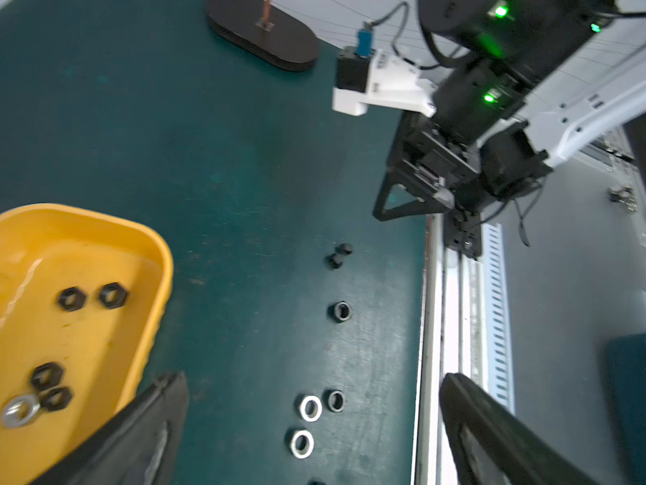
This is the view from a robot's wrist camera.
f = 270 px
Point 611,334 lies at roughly 49 centimeters from the camera.
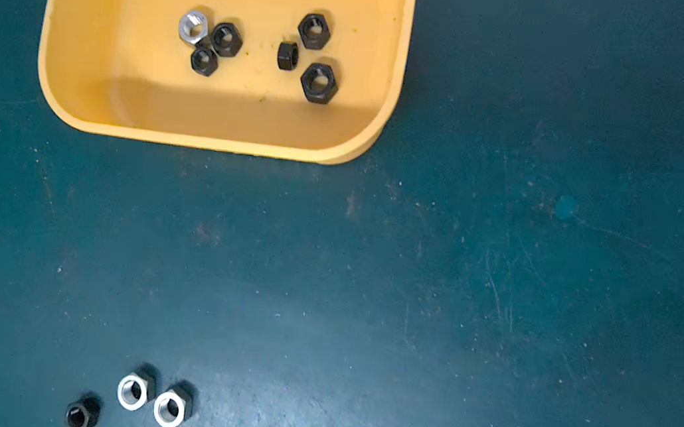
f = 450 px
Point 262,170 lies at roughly 33 centimeters from the camera.
